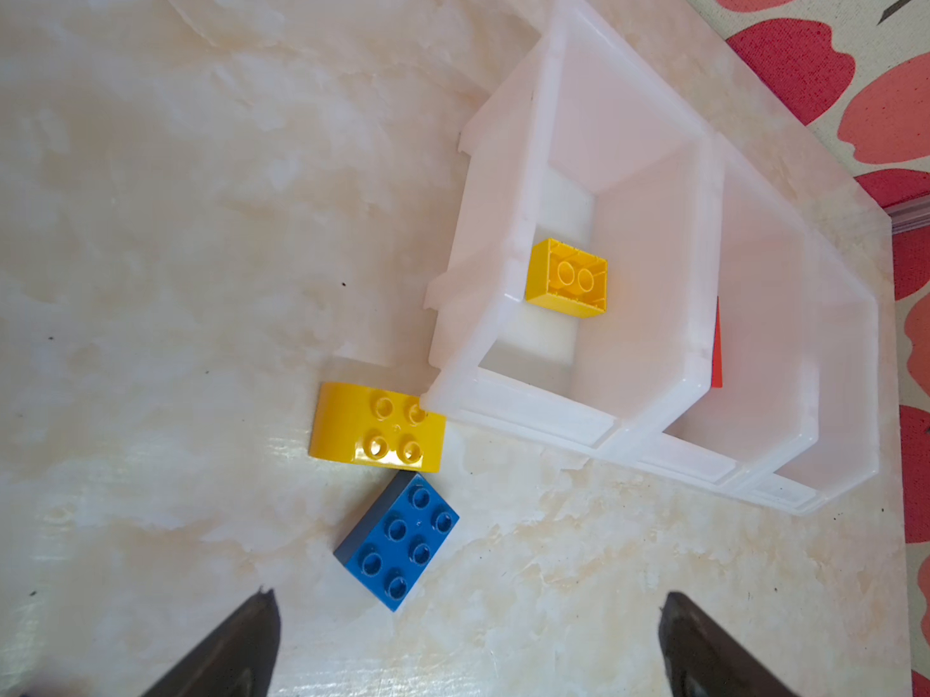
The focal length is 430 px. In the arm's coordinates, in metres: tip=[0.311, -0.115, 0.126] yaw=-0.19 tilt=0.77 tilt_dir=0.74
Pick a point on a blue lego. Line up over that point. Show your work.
Blue lego: at (386, 550)
Where the gripper would land: (334, 520)
Error right in the picture ~ 0.017 m
Error up in the picture ~ -0.011 m
Picture right, in the arm's axes = (cos(yaw), sin(yaw)) = (cos(-0.19), sin(-0.19)) = (0.982, -0.189)
Picture up, in the arm's axes = (-sin(yaw), cos(yaw)) = (0.189, 0.982)
Move = error right * picture right + error up * picture up = 0.017 * (0.982, -0.189) + (-0.011) * (0.189, 0.982) = (0.015, -0.014) m
Goal = tip + move = (0.311, -0.115) + (0.015, -0.014) = (0.326, -0.129) m
Length of the move = sqrt(0.015**2 + (-0.014)**2) = 0.021 m
Lined up before the move (within 0.02 m)? 0.021 >= 0.02, so no
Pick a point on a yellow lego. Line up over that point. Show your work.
Yellow lego: at (373, 426)
Where the gripper would land: (334, 520)
Error right in the picture ~ 0.010 m
Error up in the picture ~ 0.039 m
Picture right, in the arm's axes = (cos(yaw), sin(yaw)) = (cos(-0.19), sin(-0.19)) = (0.982, -0.189)
Picture up, in the arm's axes = (-sin(yaw), cos(yaw)) = (0.189, 0.982)
Move = error right * picture right + error up * picture up = 0.010 * (0.982, -0.189) + 0.039 * (0.189, 0.982) = (0.017, 0.036) m
Goal = tip + move = (0.311, -0.115) + (0.017, 0.036) = (0.328, -0.079) m
Length of the move = sqrt(0.017**2 + 0.036**2) = 0.040 m
Lined up before the move (within 0.02 m)? 0.040 >= 0.02, so no
